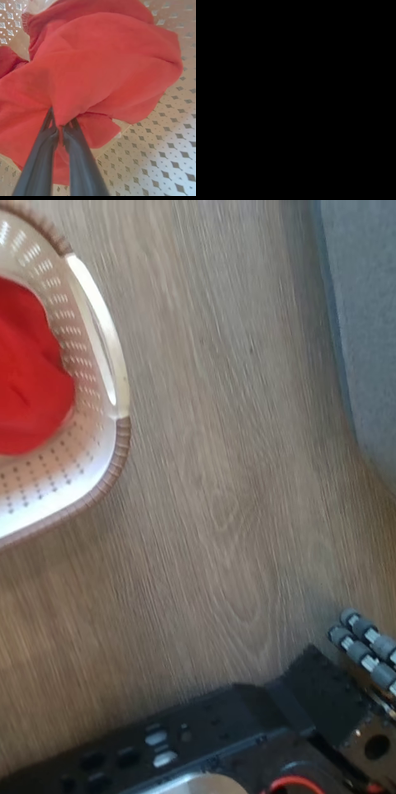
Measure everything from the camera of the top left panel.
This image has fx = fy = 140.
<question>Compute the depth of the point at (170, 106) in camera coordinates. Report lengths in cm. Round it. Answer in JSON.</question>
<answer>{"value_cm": 18}</answer>
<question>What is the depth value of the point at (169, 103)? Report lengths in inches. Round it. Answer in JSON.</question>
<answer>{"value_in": 7}</answer>
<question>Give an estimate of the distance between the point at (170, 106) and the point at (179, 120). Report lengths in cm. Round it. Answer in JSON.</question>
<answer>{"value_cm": 2}</answer>
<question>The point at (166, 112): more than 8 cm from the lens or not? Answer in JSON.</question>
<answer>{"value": true}</answer>
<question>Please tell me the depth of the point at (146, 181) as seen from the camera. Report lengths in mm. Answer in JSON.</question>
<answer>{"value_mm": 154}</answer>
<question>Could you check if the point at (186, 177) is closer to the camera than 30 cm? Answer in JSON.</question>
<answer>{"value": true}</answer>
